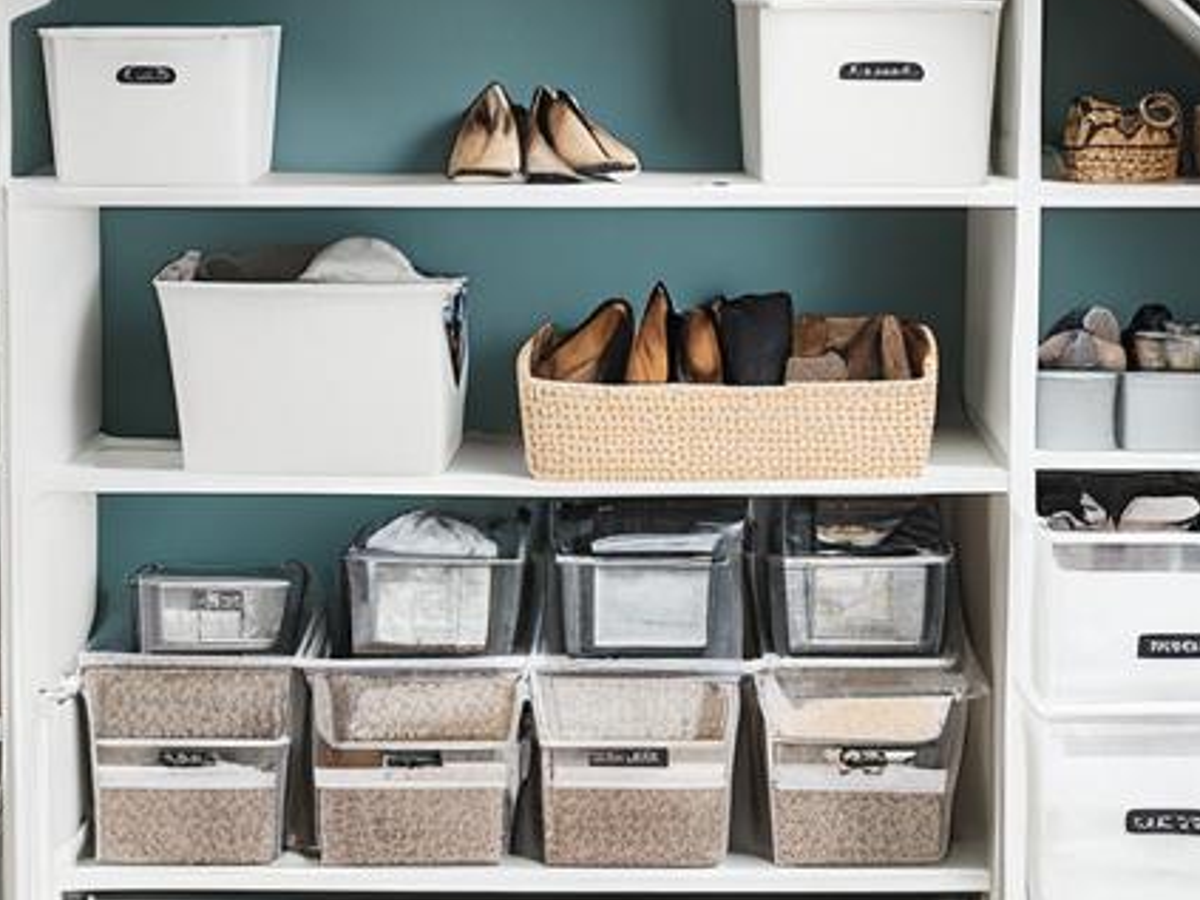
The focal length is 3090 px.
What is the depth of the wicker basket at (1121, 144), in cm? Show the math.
Edge pixels: (1058, 139), (1186, 139)
Actual span ~ 16.1 cm
Span in pixels = 1186 - 1058 = 128 px
Distance = focal length * actual span / span in pixels = 3090 * 16.1 / 128 = 388.7 cm
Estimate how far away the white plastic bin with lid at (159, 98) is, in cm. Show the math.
Edge pixels: (45, 106), (277, 106)
Actual span ~ 28.5 cm
Span in pixels = 277 - 45 = 232 px
Distance = focal length * actual span / span in pixels = 3090 * 28.5 / 232 = 379.6 cm
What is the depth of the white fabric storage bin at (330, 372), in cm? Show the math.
Edge pixels: (165, 352), (469, 352)
Actual span ~ 38.0 cm
Span in pixels = 469 - 165 = 304 px
Distance = focal length * actual span / span in pixels = 3090 * 38.0 / 304 = 386.2 cm
